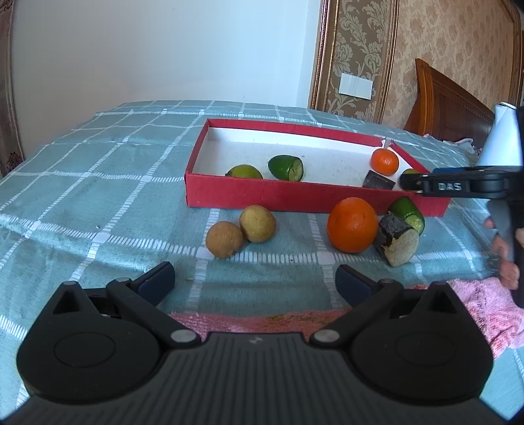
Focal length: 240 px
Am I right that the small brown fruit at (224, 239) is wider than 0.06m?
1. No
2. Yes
1

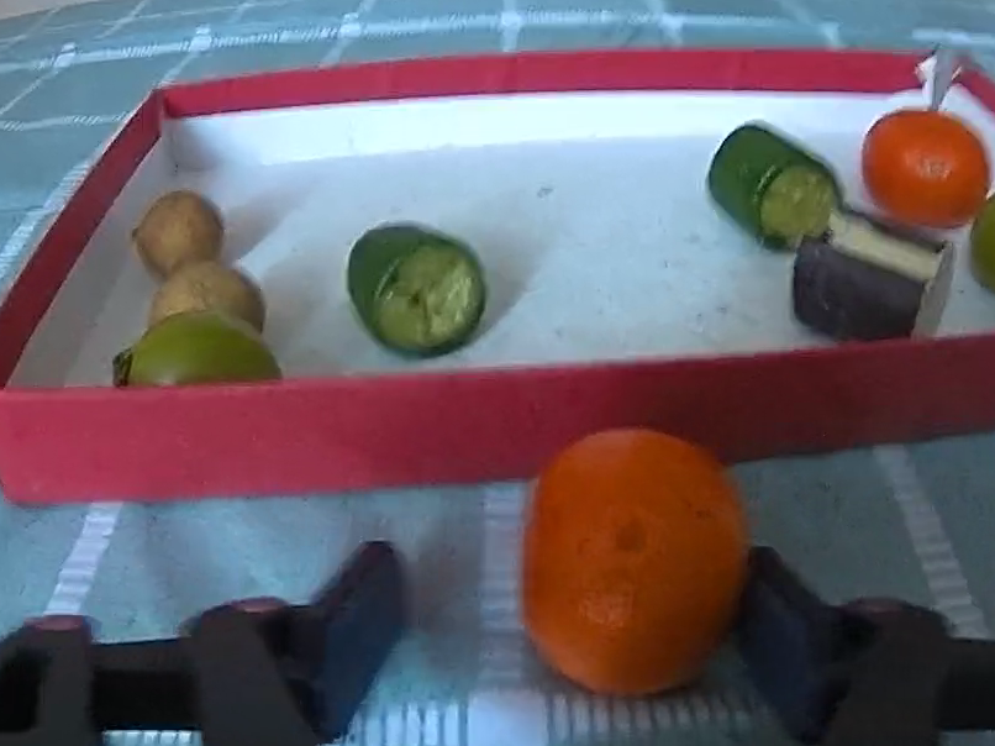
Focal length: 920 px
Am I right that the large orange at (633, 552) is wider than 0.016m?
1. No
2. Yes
2

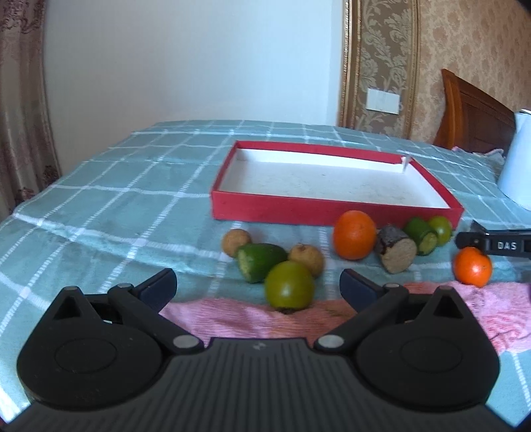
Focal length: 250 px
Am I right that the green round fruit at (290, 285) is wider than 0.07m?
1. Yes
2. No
2

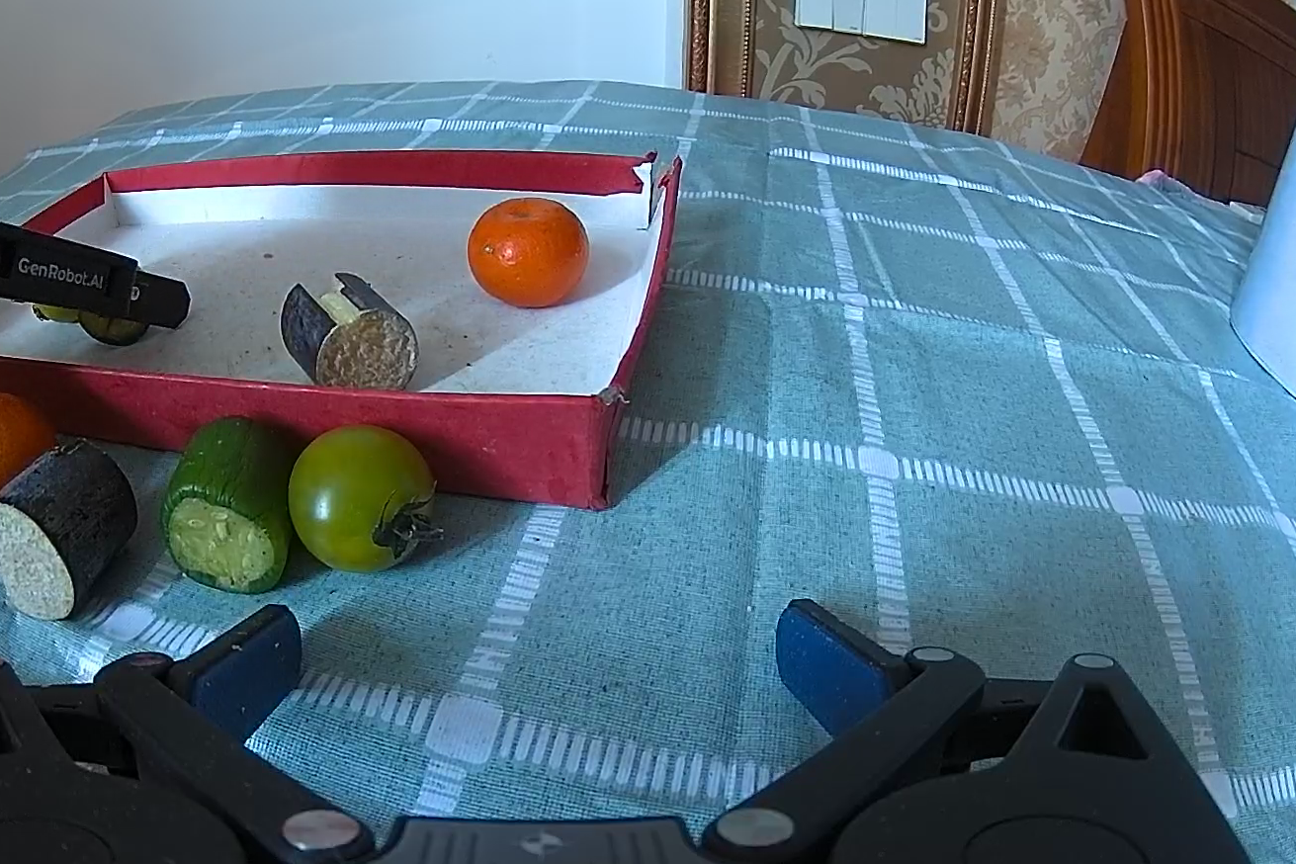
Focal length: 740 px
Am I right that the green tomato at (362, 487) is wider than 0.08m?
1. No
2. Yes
1

